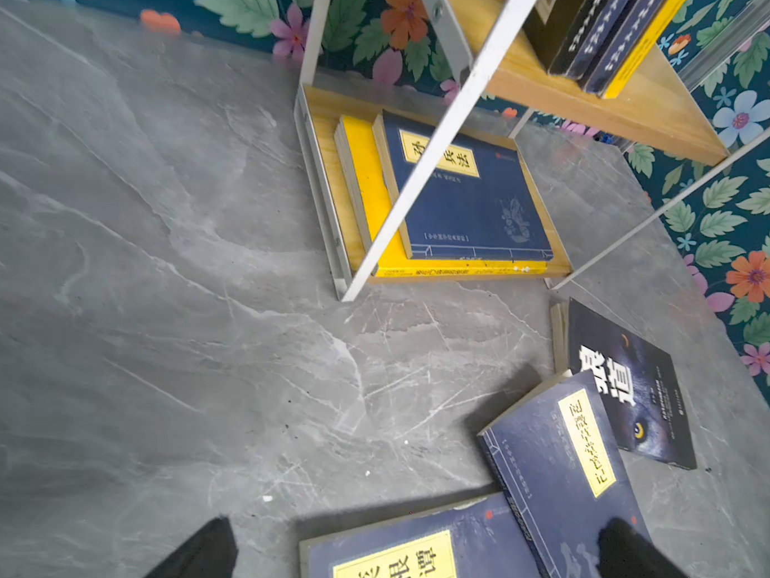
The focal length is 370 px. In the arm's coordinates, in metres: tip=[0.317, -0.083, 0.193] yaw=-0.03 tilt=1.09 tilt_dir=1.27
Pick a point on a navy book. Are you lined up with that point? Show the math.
Navy book: at (558, 466)
Going straight down, the gripper lands at: (291, 559)
Offset right in the image: about 0.219 m
Offset up in the image: about 0.070 m
Image right, in the arm's axes = (cos(yaw), sin(yaw)) = (cos(-0.03), sin(-0.03)) = (1.000, -0.030)
Image up, in the arm's axes = (-sin(yaw), cos(yaw)) = (0.030, 1.000)
Move = offset right * image right + offset up * image up = 0.219 * (1.000, -0.030) + 0.070 * (0.030, 1.000) = (0.221, 0.063) m
Target = tip + move = (0.317, -0.083) + (0.221, 0.063) = (0.538, -0.020) m
Length of the move = sqrt(0.221^2 + 0.063^2) = 0.230 m
Lined up (within 0.02 m)? 0.230 >= 0.02, so no
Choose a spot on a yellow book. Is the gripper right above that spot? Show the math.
Yellow book: at (647, 44)
Going straight down, the gripper lands at: (291, 559)
Offset right in the image: about 0.101 m
Offset up in the image: about 0.214 m
Image right, in the arm's axes = (cos(yaw), sin(yaw)) = (cos(-0.03), sin(-0.03)) = (1.000, -0.030)
Image up, in the arm's axes = (-sin(yaw), cos(yaw)) = (0.030, 1.000)
Move = offset right * image right + offset up * image up = 0.101 * (1.000, -0.030) + 0.214 * (0.030, 1.000) = (0.107, 0.211) m
Target = tip + move = (0.317, -0.083) + (0.107, 0.211) = (0.424, 0.128) m
Length of the move = sqrt(0.107^2 + 0.211^2) = 0.237 m
Lined up (within 0.02 m)? 0.237 >= 0.02, so no
